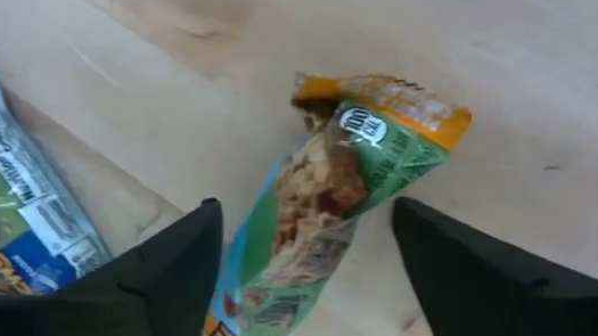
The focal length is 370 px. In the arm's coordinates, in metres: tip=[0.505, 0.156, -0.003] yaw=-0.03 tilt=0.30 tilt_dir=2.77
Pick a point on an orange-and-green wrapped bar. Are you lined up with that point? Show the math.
Orange-and-green wrapped bar: at (337, 198)
Going straight down, the gripper lands at: (320, 219)
Gap right in the picture ≈ 0.008 m
Gap up in the picture ≈ 0.016 m
Picture right, in the arm's axes = (cos(yaw), sin(yaw)) = (cos(-0.03), sin(-0.03)) = (1.000, -0.030)
Picture up, in the arm's axes = (-sin(yaw), cos(yaw)) = (0.030, 1.000)
Move = gap right × picture right + gap up × picture up = 0.008 × (1.000, -0.030) + 0.016 × (0.030, 1.000) = (0.008, 0.016) m
Goal = tip + move = (0.505, 0.156) + (0.008, 0.016) = (0.513, 0.172) m
Length of the move = √(0.008² + 0.016²) = 0.018 m
Lined up (within 0.02 m)? 0.018 < 0.02, so yes
